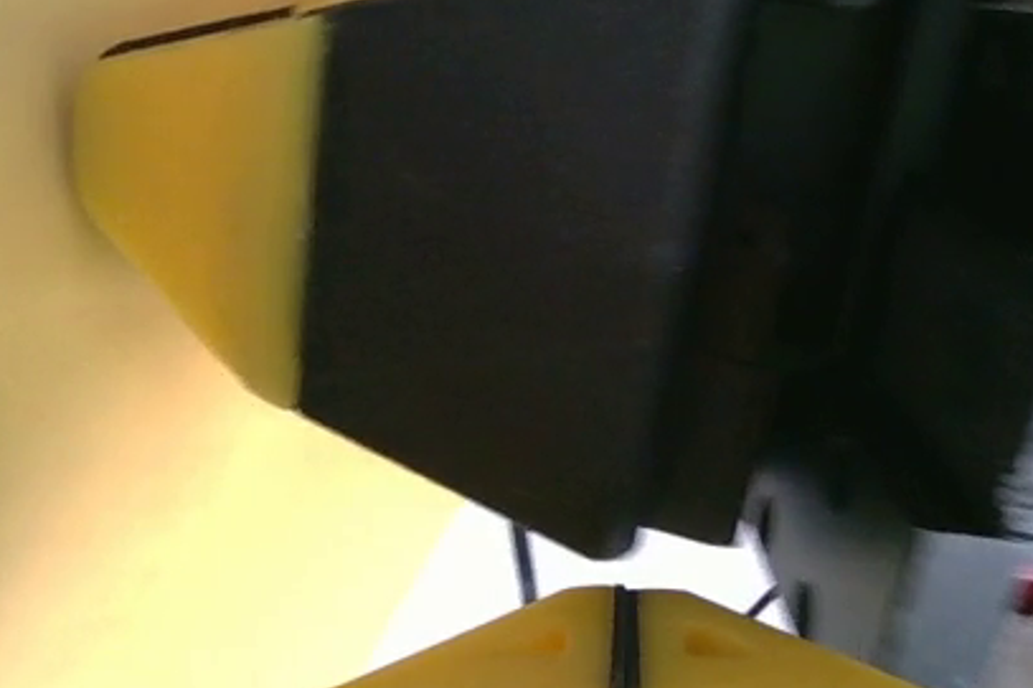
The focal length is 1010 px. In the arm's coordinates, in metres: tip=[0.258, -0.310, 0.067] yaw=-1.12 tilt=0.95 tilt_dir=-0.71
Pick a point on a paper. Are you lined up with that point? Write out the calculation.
Paper: at (34, 493)
Going straight down, the gripper lands at: (261, 495)
Error right in the image ≈ -0.027 m
Error up in the image ≈ 0.009 m
Image right, in the arm's axes = (cos(yaw), sin(yaw)) = (cos(-1.12), sin(-1.12)) = (0.436, -0.900)
Image up, in the arm's axes = (-sin(yaw), cos(yaw)) = (0.900, 0.436)
Move = error right × image right + error up × image up = -0.027 × (0.436, -0.900) + 0.009 × (0.900, 0.436) = (-0.004, 0.028) m
New position = tip + move = (0.258, -0.310) + (-0.004, 0.028) = (0.254, -0.282) m
Length of the move = √((-0.004)² + 0.028²) = 0.028 m
Lined up (within 0.02 m)? 0.028 ≥ 0.02, so no
